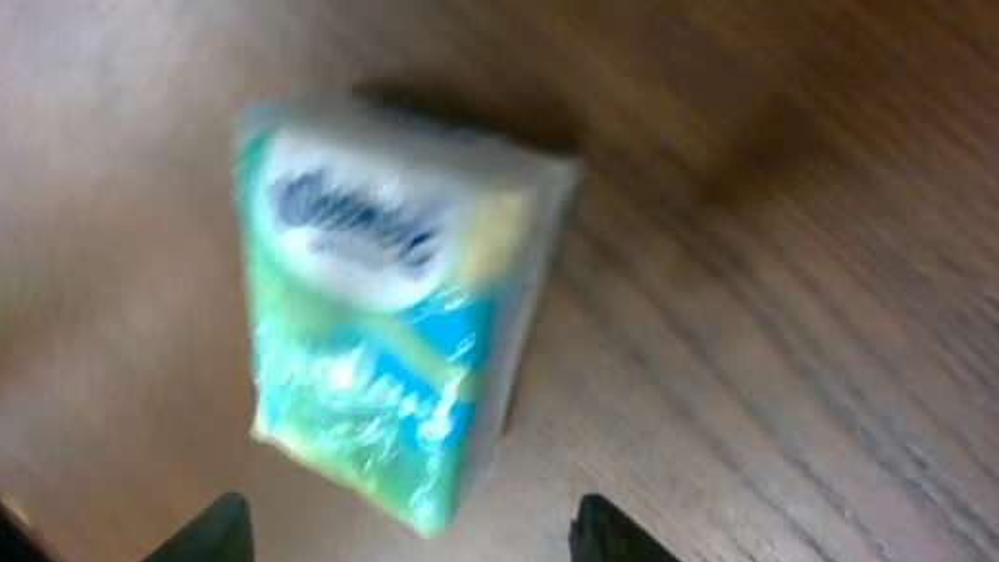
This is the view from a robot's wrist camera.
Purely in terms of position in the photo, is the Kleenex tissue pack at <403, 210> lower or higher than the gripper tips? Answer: higher
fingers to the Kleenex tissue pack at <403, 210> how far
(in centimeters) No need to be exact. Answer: 5 cm
